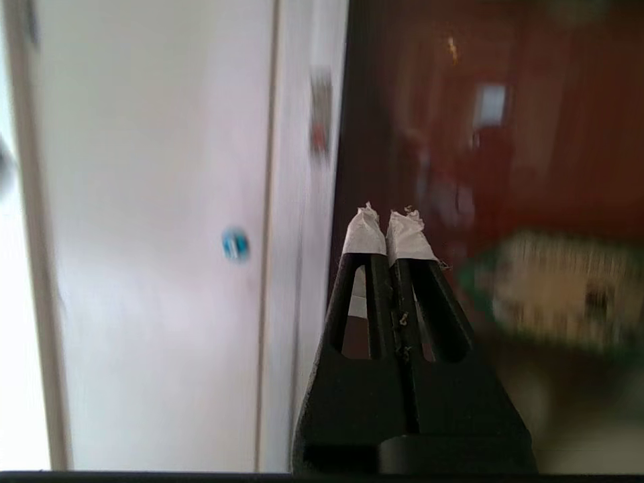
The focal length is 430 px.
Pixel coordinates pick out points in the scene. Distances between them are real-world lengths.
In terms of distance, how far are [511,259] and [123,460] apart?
3.416ft

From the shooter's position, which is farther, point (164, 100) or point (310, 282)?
point (164, 100)

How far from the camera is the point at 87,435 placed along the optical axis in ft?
3.593

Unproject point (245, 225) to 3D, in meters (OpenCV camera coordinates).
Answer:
(-0.142, -0.028, 0.822)

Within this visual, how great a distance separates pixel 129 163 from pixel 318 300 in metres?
0.585

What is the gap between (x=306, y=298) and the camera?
548mm

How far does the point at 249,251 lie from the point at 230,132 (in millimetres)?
220

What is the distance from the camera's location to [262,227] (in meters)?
0.808

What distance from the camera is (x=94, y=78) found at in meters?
0.905

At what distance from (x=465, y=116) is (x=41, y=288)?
100.4 cm

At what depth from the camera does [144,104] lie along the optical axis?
869 mm

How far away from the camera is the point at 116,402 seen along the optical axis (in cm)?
102.8

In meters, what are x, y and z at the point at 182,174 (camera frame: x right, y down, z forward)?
(-0.270, -0.130, 0.860)

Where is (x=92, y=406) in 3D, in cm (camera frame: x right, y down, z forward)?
(-54.8, 39.5, 106.2)

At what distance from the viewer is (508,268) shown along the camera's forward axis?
44.7 centimetres

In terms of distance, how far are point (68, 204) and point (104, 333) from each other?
11.76 inches

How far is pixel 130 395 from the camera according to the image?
3.300ft

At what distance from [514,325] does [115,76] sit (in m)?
0.860

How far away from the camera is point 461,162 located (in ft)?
1.447

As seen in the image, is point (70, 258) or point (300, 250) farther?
point (70, 258)

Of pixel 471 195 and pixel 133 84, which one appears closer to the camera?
pixel 471 195
